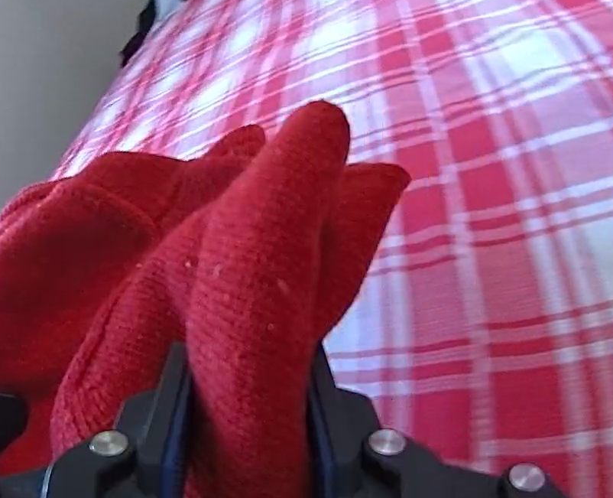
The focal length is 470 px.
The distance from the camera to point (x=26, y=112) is 156 centimetres.
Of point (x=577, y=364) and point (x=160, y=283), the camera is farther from point (x=577, y=364).
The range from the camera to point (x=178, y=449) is 8 centimetres.
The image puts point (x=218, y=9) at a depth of 84 centimetres.
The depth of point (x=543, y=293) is 19 centimetres.
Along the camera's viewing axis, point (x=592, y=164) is 21 centimetres out.
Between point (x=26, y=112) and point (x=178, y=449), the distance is 191 centimetres.
